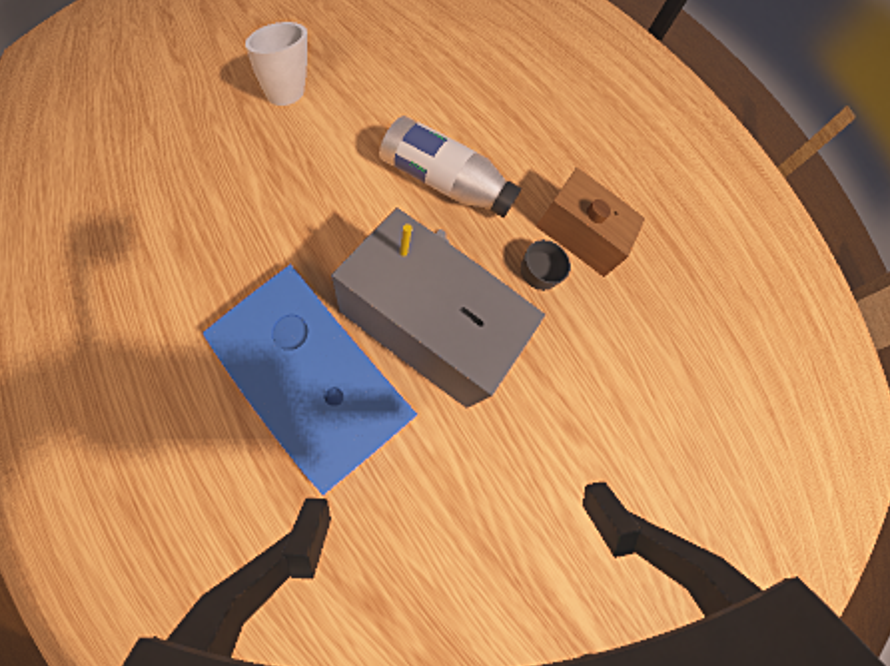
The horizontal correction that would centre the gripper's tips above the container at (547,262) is 0.19 metres.
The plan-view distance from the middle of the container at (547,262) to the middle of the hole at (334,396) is 0.19 metres.
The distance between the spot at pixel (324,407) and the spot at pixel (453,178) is 0.20 metres.
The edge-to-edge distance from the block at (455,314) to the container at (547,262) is 0.05 metres.
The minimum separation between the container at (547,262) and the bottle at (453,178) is 0.03 metres.
